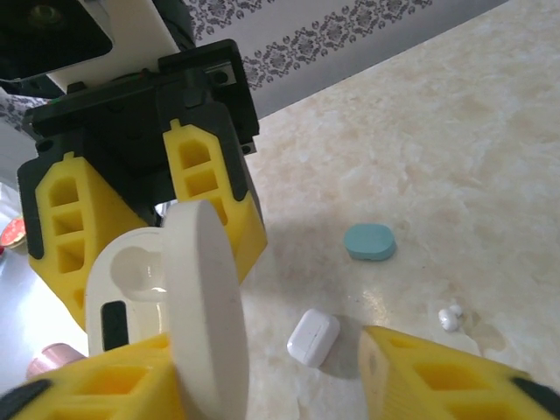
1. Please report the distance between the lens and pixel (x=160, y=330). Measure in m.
0.099 m
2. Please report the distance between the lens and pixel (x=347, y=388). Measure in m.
0.340 m
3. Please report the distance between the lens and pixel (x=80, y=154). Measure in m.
0.134 m
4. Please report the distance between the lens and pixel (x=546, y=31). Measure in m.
0.535 m
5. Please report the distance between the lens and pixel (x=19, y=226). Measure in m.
0.754 m
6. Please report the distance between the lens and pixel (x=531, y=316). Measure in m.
0.317 m
